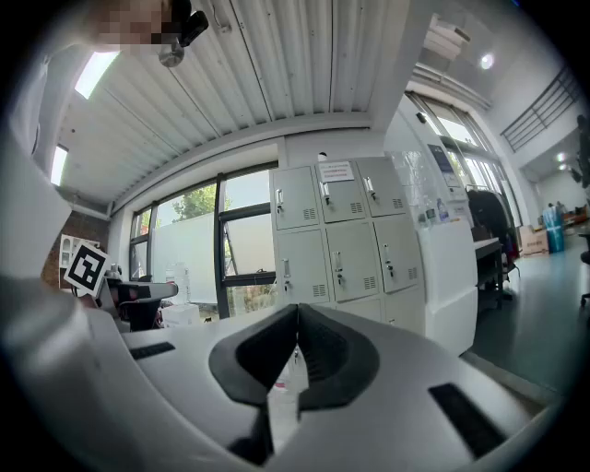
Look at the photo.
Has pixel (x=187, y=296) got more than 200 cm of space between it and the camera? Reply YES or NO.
NO.
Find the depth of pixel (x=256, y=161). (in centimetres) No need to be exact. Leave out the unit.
173
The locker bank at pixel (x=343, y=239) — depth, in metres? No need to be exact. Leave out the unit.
0.77
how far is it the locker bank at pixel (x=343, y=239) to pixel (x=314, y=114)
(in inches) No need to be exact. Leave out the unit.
64
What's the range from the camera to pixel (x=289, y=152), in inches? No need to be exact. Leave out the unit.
57
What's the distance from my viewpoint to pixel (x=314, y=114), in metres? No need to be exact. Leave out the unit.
1.38
